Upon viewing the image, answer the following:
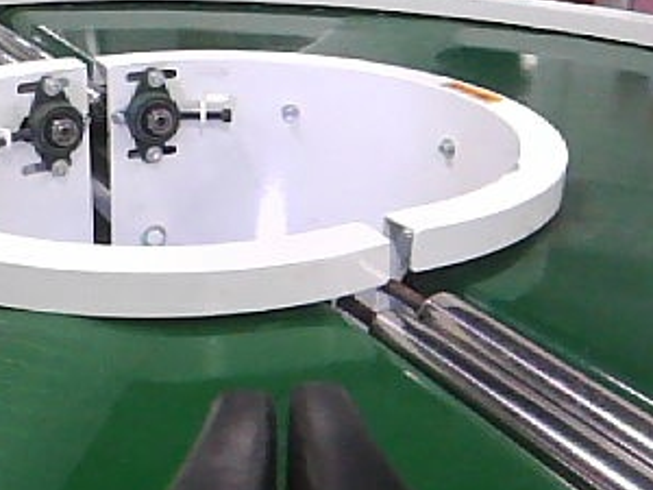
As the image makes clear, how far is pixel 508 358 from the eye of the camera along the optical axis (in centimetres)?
66.5

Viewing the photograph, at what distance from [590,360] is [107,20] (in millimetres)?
1078

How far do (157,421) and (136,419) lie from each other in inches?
0.47

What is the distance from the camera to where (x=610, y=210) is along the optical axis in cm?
91.8

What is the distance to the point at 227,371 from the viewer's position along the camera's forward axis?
62.7cm

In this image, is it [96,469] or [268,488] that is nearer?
[268,488]

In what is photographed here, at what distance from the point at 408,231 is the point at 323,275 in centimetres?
7.5

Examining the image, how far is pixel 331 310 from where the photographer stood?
707mm

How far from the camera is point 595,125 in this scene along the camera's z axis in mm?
1166

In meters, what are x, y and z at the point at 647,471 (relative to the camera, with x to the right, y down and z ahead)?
(0.162, 0.115, 0.564)

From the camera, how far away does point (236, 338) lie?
663 mm

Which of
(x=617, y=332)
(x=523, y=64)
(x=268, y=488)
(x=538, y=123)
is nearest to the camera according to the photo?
(x=268, y=488)

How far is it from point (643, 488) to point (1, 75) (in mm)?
765

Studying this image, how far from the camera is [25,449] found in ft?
1.78

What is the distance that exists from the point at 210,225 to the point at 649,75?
596mm

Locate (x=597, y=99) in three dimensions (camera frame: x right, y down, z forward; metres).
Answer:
(0.314, -0.170, 1.262)

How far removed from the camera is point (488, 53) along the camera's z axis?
4.813 ft

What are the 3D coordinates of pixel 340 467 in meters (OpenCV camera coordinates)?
(0.001, 0.021, 0.102)

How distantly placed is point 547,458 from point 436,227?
0.22 metres

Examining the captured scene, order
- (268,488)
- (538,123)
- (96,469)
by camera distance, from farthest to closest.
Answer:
(538,123) > (96,469) > (268,488)

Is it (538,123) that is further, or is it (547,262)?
(538,123)

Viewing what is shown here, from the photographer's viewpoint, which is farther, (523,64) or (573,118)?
(523,64)

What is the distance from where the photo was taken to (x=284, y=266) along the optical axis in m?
0.68
